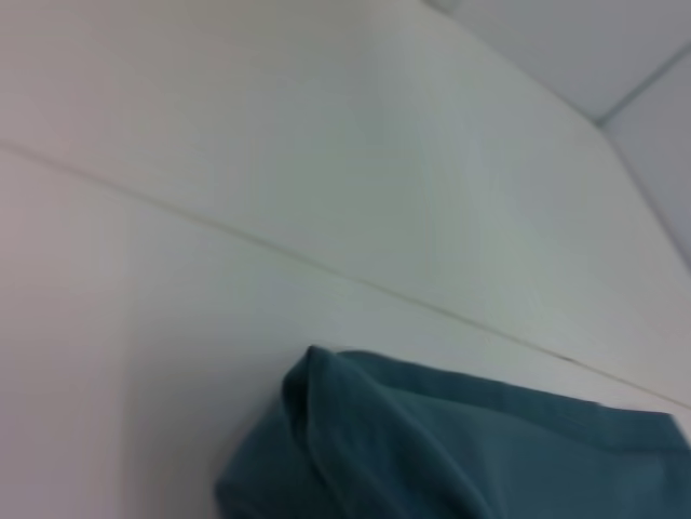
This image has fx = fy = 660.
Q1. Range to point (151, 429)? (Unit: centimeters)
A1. 25.2cm

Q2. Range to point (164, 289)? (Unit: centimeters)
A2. 29.7cm

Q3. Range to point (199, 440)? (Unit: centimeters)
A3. 26.2cm

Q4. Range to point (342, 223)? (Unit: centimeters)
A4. 42.4cm

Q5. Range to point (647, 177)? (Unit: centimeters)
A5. 102.4cm

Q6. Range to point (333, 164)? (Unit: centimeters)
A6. 46.2cm

